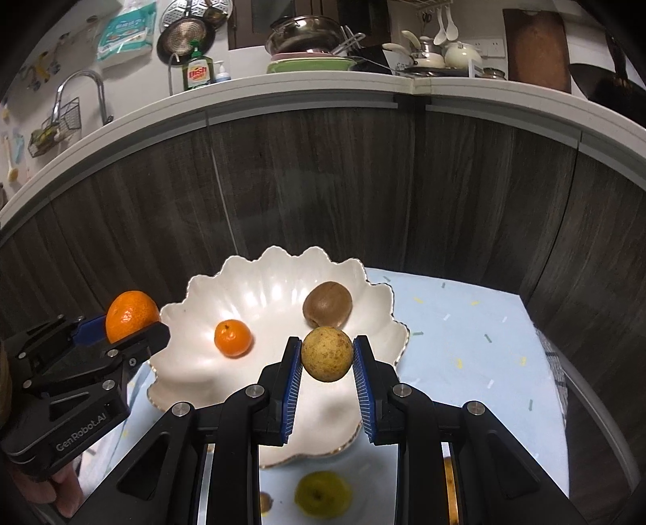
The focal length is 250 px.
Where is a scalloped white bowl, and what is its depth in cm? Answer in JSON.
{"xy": [258, 282], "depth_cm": 34.7}
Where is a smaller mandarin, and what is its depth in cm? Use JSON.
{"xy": [233, 338], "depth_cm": 26.7}
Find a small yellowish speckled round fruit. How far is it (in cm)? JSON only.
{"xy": [327, 355], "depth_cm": 10.3}
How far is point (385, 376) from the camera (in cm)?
8.5
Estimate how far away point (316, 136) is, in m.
0.428
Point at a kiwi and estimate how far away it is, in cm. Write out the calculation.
Position in the image: (328, 304)
Edge pixels: (303, 304), (352, 305)
Size in pixels = √((352 − 303)² + (305 − 304)²) = 49 px
Real size ≈ 5.9 cm
Depth = focal length × real size / size in pixels = 250 × 5.9 / 49 = 30.1 cm
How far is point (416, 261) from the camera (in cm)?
65.4
